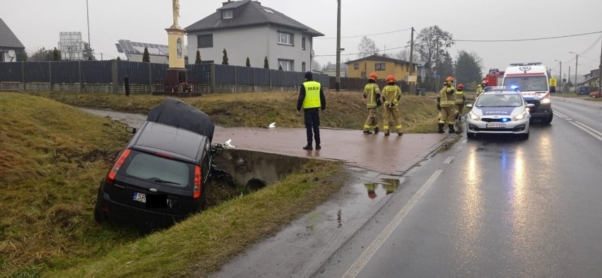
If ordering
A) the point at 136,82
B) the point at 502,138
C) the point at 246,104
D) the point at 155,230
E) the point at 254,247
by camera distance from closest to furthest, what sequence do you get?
the point at 254,247 → the point at 155,230 → the point at 502,138 → the point at 246,104 → the point at 136,82

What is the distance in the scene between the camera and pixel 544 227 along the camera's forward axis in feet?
17.0

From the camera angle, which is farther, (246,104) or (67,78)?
(67,78)

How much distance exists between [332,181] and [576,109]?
2687 cm

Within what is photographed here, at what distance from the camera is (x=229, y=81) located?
25.7 metres

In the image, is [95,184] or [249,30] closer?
[95,184]

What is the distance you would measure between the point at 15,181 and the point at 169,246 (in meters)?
4.93

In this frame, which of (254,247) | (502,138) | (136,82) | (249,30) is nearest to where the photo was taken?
(254,247)

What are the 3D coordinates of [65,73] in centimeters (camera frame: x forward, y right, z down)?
(2380, -1231, -339)

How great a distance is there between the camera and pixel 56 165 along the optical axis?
30.2 ft

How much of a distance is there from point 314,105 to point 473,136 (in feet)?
19.0

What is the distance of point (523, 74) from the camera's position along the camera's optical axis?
1930 cm

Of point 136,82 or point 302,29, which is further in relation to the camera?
point 302,29

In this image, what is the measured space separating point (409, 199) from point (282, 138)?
6824mm

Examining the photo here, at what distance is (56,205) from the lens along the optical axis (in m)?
7.57

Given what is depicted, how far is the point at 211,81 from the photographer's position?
24.2 meters

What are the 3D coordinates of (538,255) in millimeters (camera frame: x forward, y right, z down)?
(4391, 2284, 1116)

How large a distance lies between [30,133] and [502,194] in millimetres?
9971

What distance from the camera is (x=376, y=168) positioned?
846 centimetres

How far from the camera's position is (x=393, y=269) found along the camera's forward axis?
13.5 feet

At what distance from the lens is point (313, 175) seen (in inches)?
311

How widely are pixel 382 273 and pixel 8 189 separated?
22.2 feet

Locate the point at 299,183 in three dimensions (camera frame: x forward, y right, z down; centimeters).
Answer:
(740, -3, 72)
